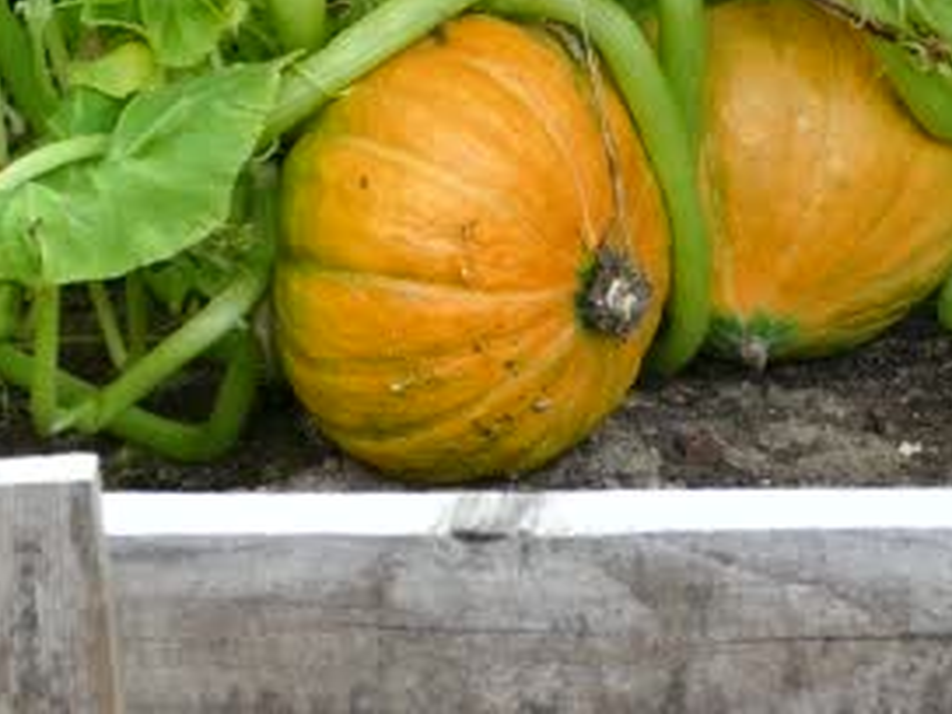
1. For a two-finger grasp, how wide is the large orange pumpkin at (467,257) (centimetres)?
22.0
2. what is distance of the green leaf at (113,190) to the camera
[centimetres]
239.1
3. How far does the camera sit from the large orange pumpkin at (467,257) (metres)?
2.516
